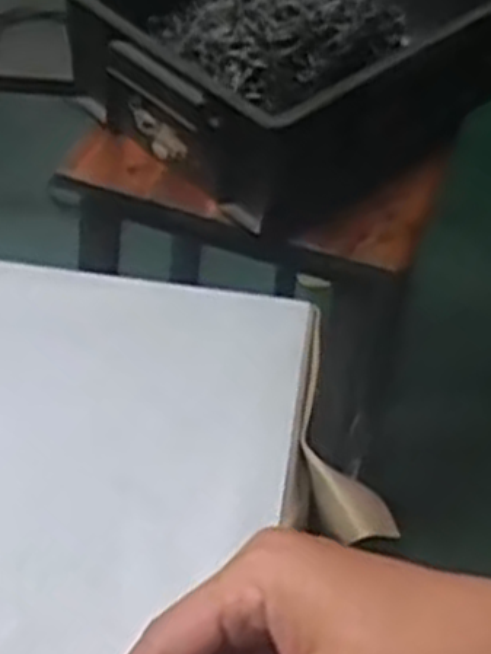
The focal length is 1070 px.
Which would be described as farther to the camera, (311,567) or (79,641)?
(79,641)

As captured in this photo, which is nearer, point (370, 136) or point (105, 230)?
point (370, 136)

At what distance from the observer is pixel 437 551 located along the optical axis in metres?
1.58

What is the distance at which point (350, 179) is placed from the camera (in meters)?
0.83

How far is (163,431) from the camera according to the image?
0.53 m

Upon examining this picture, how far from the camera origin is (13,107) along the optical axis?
1666 millimetres

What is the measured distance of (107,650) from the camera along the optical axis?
17.28 inches

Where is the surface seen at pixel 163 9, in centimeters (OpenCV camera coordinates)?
(-6.9, -27.0, 91.2)

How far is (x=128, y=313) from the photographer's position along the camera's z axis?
574 mm

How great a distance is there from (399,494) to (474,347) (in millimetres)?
245

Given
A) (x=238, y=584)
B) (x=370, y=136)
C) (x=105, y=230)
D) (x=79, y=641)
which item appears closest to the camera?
(x=238, y=584)

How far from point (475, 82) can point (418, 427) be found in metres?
0.77

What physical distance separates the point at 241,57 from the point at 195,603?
0.61 m

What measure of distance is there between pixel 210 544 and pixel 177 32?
1.791ft

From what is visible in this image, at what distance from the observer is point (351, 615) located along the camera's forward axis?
0.30 metres

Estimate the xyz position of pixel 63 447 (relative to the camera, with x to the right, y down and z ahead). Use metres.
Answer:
(-0.088, 0.059, 0.517)

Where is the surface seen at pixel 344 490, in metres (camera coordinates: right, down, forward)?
(0.047, 0.077, 0.508)

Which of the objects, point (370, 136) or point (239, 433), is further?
point (370, 136)

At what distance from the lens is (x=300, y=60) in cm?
84.0

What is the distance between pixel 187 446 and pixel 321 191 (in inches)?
13.68

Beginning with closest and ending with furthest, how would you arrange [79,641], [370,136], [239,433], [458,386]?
1. [79,641]
2. [239,433]
3. [370,136]
4. [458,386]

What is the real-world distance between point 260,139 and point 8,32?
4.641 ft

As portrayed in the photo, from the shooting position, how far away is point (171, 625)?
30.5 centimetres
